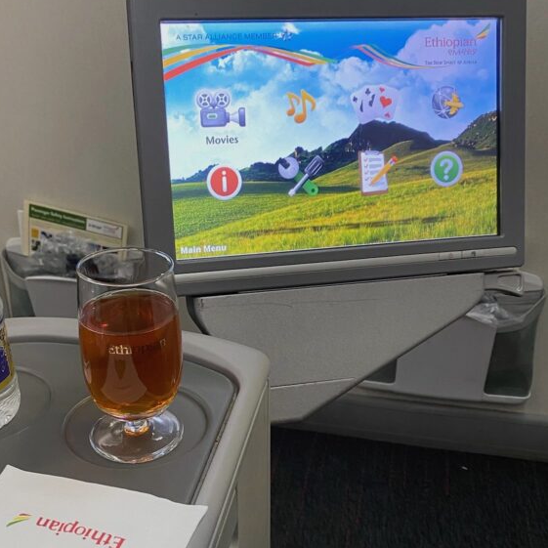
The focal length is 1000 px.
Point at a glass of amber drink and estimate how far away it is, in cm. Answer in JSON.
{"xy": [131, 351], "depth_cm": 53.7}
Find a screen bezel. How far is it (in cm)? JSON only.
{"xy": [325, 10], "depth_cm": 83.3}
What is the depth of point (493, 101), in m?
0.880
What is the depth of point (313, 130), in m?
0.888
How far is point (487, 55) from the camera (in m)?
0.869
